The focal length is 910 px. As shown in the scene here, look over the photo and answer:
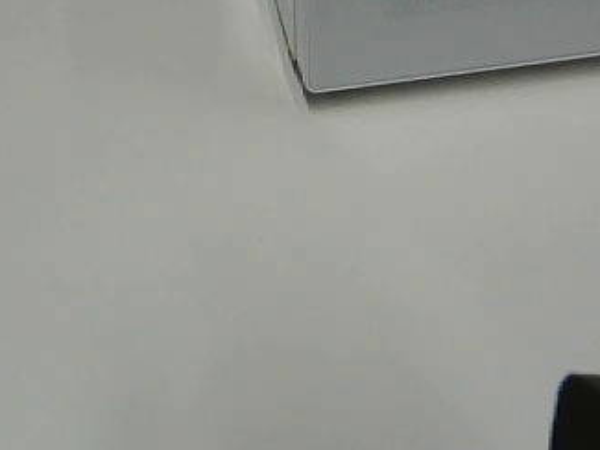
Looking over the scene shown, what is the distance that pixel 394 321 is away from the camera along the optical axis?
0.436m

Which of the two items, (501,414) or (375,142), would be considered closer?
(501,414)

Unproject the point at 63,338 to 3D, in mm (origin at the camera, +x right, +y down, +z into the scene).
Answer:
(-113, 55, 429)

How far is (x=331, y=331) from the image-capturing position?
432 mm

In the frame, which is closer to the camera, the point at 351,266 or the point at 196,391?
the point at 196,391

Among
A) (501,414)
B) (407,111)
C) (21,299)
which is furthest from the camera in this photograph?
(407,111)

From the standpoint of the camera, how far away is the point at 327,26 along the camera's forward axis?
1.592 ft

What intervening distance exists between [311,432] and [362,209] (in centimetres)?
13.3

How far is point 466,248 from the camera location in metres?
0.466

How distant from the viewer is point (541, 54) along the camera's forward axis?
532 mm

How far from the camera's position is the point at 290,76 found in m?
0.555

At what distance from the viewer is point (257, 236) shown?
1.544ft

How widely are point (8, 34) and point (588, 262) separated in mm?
383

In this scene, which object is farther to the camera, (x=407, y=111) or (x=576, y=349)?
(x=407, y=111)

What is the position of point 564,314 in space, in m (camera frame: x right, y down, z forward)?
(0.119, 0.041, 0.439)

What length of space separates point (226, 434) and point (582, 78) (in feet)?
0.982

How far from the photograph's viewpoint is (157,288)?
0.448 metres

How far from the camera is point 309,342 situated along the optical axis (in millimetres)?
428

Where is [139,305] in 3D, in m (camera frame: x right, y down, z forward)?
(-0.078, 0.040, 0.441)

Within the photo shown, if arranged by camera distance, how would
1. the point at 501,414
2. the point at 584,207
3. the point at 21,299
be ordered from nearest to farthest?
the point at 501,414 < the point at 21,299 < the point at 584,207

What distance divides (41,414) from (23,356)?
0.034 m

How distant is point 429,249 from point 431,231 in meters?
0.012

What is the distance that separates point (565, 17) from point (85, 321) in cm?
30.3
